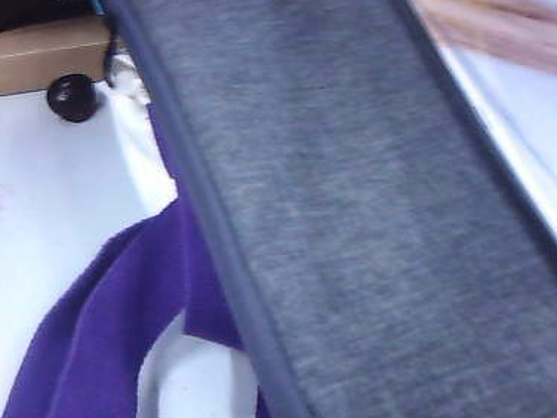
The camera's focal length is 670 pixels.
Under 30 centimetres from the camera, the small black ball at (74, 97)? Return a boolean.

False

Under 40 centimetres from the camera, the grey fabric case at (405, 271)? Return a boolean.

True

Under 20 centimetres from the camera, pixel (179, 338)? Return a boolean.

False

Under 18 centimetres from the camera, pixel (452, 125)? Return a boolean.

False

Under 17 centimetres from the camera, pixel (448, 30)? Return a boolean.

False

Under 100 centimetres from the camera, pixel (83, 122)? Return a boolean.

True

